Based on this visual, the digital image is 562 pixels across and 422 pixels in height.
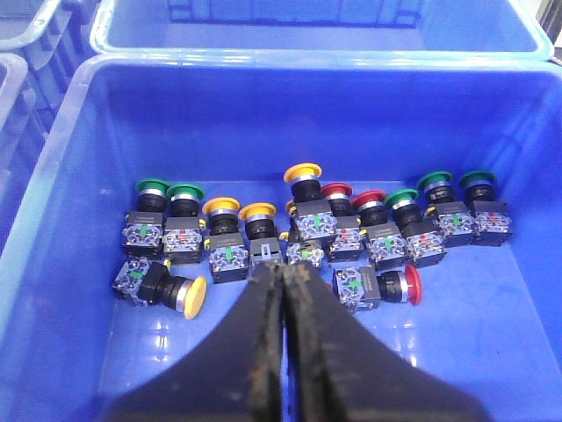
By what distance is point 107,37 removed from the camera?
15.15 inches

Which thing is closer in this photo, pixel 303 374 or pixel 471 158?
pixel 303 374

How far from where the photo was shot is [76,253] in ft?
1.029

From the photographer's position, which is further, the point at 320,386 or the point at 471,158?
the point at 471,158

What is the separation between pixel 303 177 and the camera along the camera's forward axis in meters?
0.417

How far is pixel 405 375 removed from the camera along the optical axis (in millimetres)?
61

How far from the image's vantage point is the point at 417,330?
0.398 m

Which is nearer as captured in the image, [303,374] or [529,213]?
[303,374]

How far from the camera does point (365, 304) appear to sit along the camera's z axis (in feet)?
1.293

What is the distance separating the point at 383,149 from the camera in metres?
0.452

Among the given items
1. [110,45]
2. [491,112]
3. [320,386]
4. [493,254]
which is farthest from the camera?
[493,254]

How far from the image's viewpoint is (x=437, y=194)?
457 millimetres

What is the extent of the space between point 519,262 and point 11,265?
0.441 meters

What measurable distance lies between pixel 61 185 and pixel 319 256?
0.228 meters

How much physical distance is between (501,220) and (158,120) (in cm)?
35.4

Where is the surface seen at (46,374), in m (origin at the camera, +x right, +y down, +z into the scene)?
(-0.145, 0.113, 0.267)

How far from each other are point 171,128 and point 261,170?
107mm

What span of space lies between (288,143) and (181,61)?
13.3 cm

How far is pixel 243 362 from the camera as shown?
0.214 feet

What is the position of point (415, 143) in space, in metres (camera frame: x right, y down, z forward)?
(0.139, -0.049, 0.449)

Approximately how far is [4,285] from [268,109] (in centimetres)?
24.9

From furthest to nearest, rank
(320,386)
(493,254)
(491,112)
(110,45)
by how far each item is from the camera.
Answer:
(493,254) > (491,112) > (110,45) > (320,386)

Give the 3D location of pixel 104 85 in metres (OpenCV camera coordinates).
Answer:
(-0.147, -0.088, 0.361)
